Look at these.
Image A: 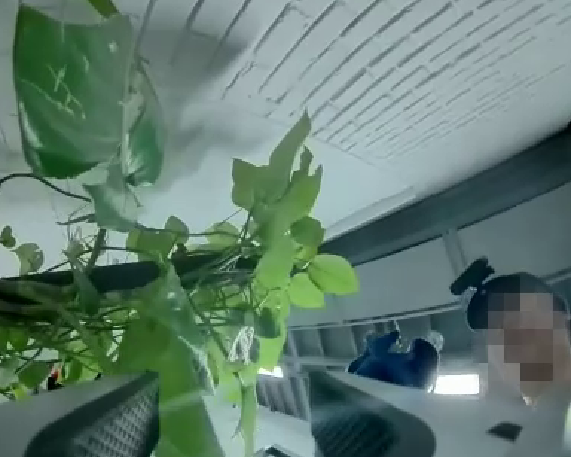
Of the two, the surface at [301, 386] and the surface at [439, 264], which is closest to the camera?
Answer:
the surface at [439, 264]
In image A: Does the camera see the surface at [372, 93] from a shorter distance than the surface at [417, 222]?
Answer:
yes
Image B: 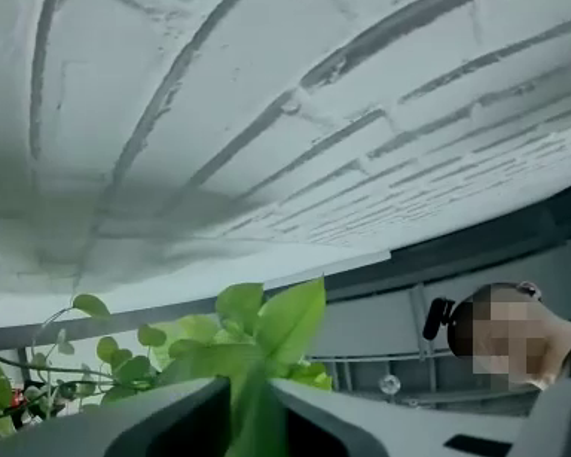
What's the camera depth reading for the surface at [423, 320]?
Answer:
1.73 metres
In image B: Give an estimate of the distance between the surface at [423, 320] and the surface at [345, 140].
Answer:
2.08 metres
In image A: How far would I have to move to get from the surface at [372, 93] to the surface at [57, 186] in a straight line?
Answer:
0.92 metres
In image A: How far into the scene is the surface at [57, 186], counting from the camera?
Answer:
0.43 metres
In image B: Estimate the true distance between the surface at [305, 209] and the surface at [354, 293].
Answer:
2.17 metres
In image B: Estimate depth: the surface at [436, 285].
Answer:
1.72 metres
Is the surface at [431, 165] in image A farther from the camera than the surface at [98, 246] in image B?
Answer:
yes
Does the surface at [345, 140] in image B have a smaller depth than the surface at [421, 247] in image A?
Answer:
yes
